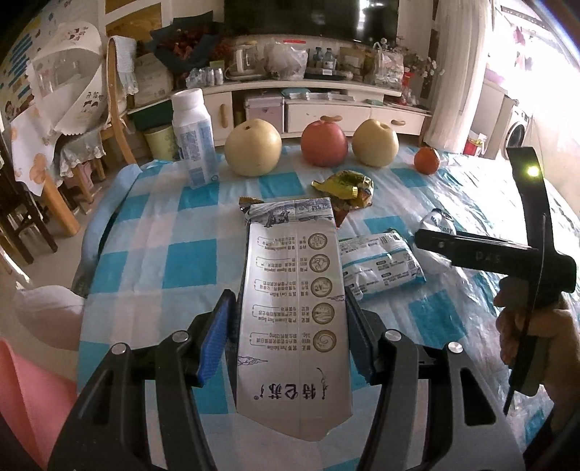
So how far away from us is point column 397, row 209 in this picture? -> 266 mm
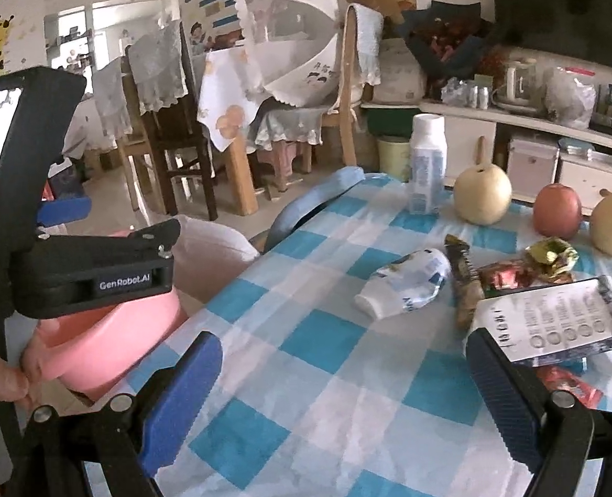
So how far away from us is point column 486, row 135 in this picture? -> 1122 mm
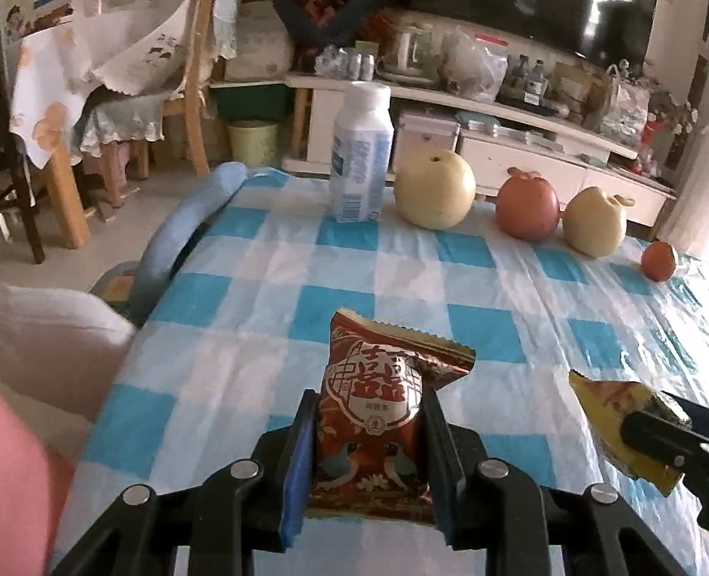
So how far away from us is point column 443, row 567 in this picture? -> 131 mm
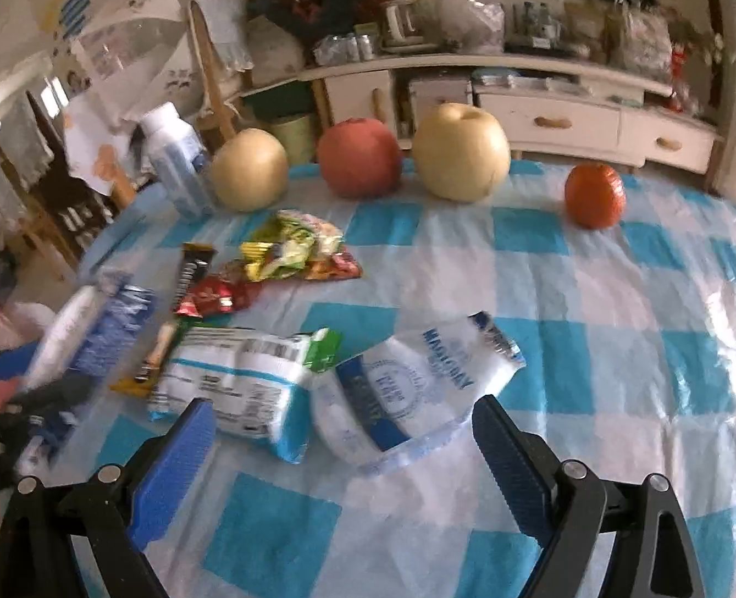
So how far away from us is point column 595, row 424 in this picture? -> 126 mm
